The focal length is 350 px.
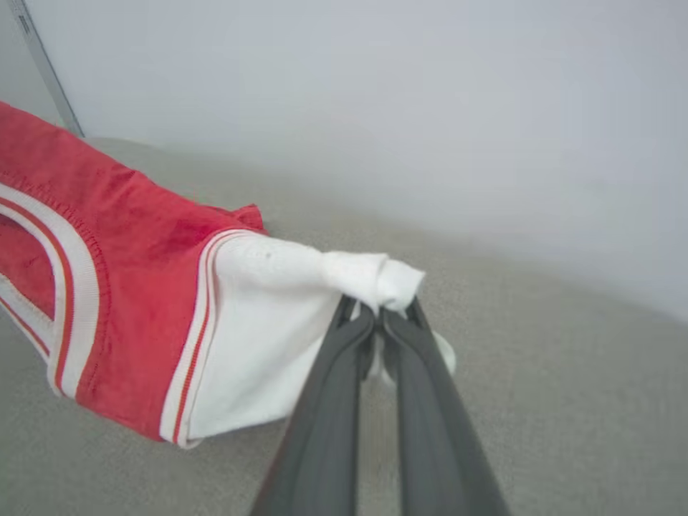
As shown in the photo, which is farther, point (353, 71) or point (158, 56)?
point (158, 56)

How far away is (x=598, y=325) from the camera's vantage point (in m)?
0.36

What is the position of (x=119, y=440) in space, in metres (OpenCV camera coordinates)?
(-0.169, 0.137, 0.272)

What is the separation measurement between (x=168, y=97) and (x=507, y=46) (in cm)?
65.4

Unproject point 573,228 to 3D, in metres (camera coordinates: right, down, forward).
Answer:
(0.349, -0.044, 0.498)

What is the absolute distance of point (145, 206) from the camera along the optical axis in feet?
0.66

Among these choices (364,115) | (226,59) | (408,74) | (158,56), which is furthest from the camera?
(158,56)

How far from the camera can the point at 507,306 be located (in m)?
0.38

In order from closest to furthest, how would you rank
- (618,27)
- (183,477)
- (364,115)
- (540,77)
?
1. (183,477)
2. (618,27)
3. (540,77)
4. (364,115)

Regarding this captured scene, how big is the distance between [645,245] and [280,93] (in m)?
0.62

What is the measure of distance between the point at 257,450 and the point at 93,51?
0.90 metres

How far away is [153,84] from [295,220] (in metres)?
0.51

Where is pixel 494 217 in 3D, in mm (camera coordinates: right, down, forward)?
(246, -66, 552)

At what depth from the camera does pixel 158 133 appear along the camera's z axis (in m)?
0.82

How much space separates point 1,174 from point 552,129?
54.1 cm

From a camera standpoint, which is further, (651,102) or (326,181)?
(326,181)

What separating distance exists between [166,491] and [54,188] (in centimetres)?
20.9

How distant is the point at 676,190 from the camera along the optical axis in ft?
1.33

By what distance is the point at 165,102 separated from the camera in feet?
2.46

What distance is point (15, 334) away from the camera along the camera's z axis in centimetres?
34.0

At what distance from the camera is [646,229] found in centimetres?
44.9

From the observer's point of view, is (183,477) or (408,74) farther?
(408,74)

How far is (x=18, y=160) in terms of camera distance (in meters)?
0.20
